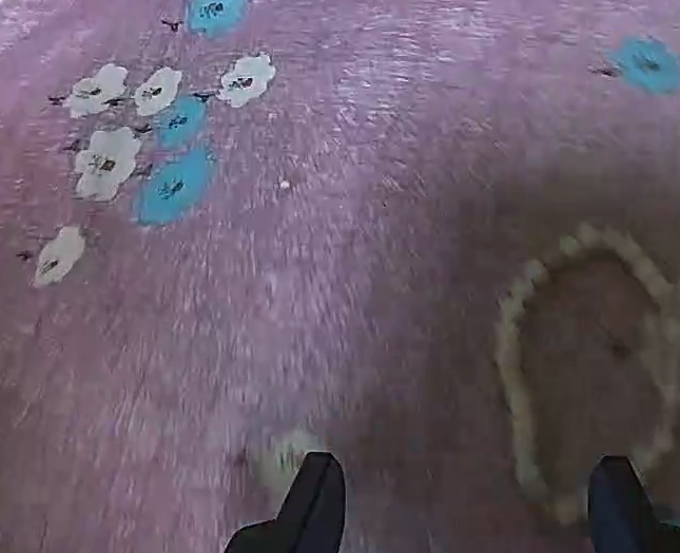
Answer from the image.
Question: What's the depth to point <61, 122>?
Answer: From the viewpoint of this photo, point <61, 122> is 0.218 meters away.

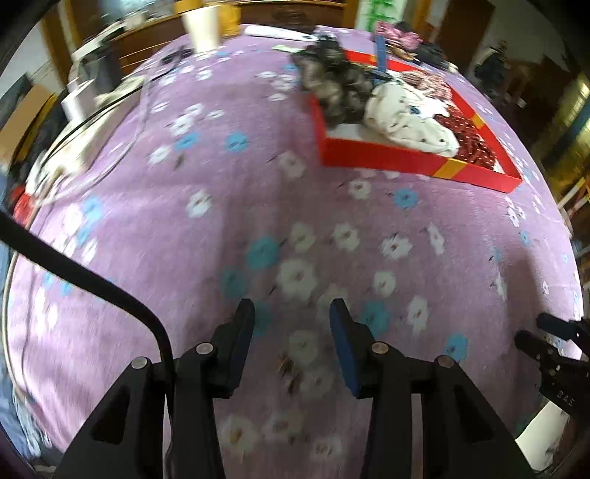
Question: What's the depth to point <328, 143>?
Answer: From the viewpoint of this photo, point <328, 143> is 0.152 meters away.

